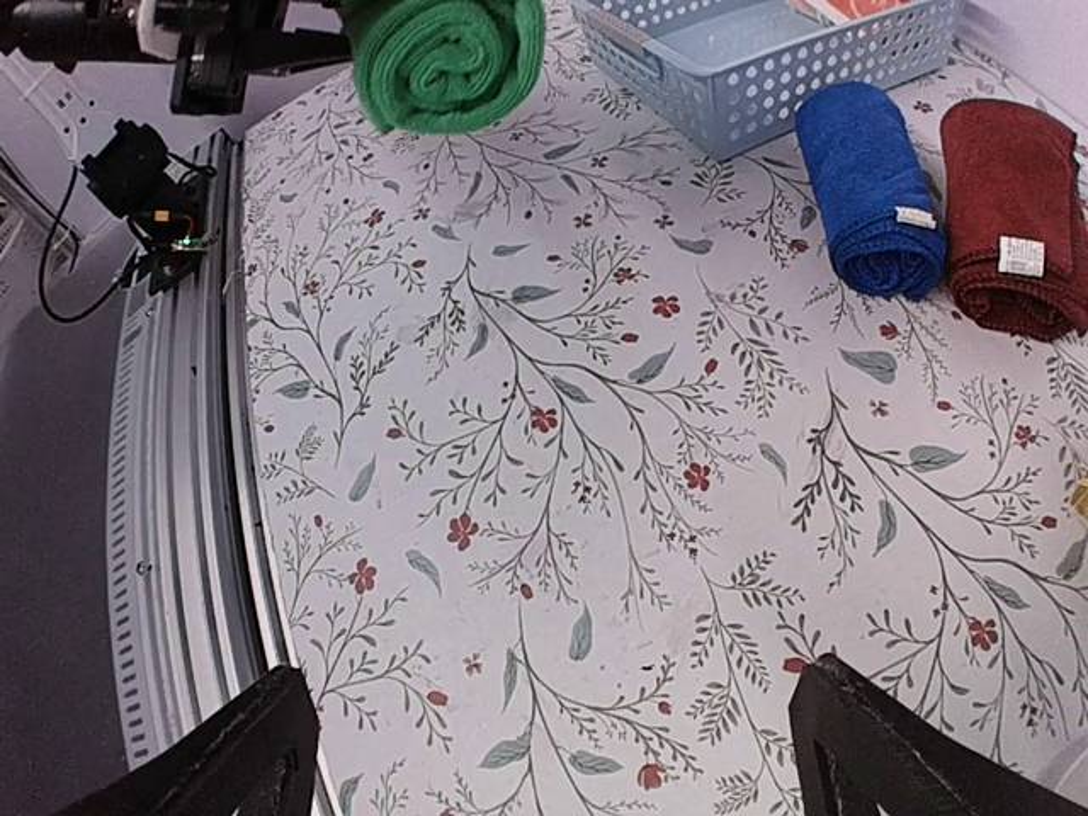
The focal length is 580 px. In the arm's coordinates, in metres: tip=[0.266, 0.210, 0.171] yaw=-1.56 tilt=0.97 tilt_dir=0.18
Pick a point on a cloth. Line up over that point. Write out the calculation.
Cloth: pixel (862, 165)
Spot straight below the gripper: (646, 694)
Offset right in the picture ≈ 0.158 m
Offset up in the picture ≈ 0.244 m
Picture right, in the arm's axes = (cos(yaw), sin(yaw)) = (cos(-1.56), sin(-1.56)) = (0.011, -1.000)
Picture up, in the arm's axes = (-sin(yaw), cos(yaw)) = (1.000, 0.011)
Move = offset right × picture right + offset up × picture up = 0.158 × (0.011, -1.000) + 0.244 × (1.000, 0.011) = (0.246, -0.155) m
New position = tip + move = (0.266, 0.210) + (0.246, -0.155) = (0.512, 0.055) m
Distance to move = √(0.246² + (-0.155)²) = 0.291 m
Lined up before the move (within 0.02 m)? 0.291 ≥ 0.02, so no
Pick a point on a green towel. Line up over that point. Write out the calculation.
Green towel: pixel (444, 67)
Spot straight below the gripper: (646, 694)
Offset right in the picture ≈ -0.030 m
Offset up in the picture ≈ 0.192 m
Picture right, in the arm's axes = (cos(yaw), sin(yaw)) = (cos(-1.56), sin(-1.56)) = (0.011, -1.000)
Picture up, in the arm's axes = (-sin(yaw), cos(yaw)) = (1.000, 0.011)
Move = offset right × picture right + offset up × picture up = -0.030 × (0.011, -1.000) + 0.192 × (1.000, 0.011) = (0.192, 0.032) m
New position = tip + move = (0.266, 0.210) + (0.192, 0.032) = (0.458, 0.242) m
Distance to move = √(0.192² + 0.032²) = 0.195 m
Lined up before the move (within 0.02 m)? 0.195 ≥ 0.02, so no
